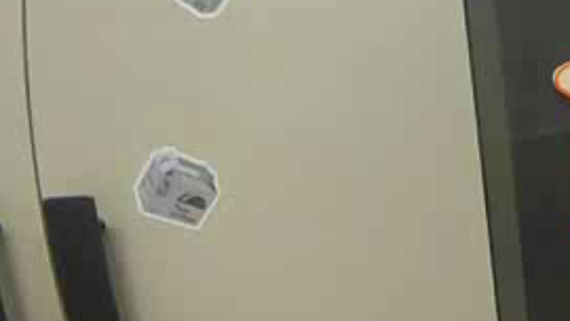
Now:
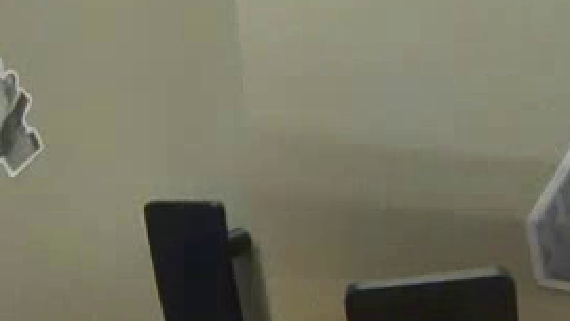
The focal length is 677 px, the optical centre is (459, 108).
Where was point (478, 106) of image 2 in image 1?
[113, 145]
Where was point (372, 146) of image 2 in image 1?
[59, 170]
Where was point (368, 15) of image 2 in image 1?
[55, 92]
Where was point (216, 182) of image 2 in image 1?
out of view
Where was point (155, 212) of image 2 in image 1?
out of view
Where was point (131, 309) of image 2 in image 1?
out of view
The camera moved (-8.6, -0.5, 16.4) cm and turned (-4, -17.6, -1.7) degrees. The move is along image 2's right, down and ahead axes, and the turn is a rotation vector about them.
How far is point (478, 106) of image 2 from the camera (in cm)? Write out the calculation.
In image 1: (113, 145)
Lens distortion: too large to triangulate
Depth by eye ~ 22.0 cm
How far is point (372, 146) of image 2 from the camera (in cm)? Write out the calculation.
In image 1: (59, 170)
Lens distortion: too large to triangulate
Depth by eye ~ 22.8 cm
